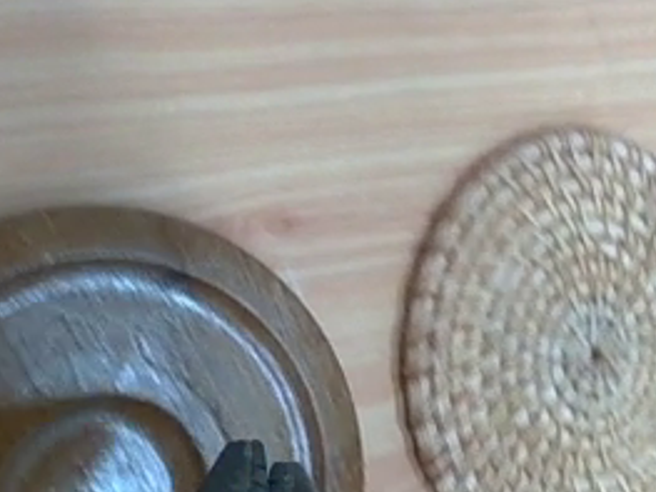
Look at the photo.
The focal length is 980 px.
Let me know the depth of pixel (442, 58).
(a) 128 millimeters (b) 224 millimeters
b
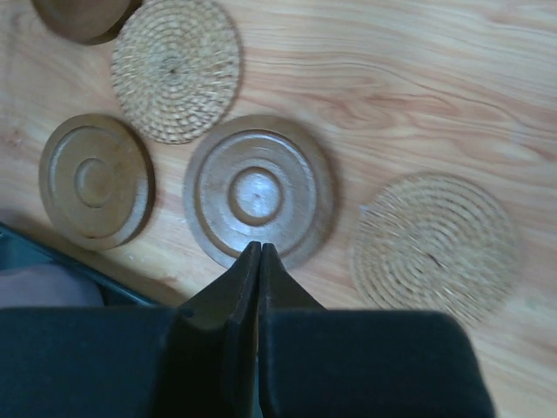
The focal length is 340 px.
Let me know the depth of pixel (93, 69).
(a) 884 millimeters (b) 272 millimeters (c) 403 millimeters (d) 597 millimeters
b
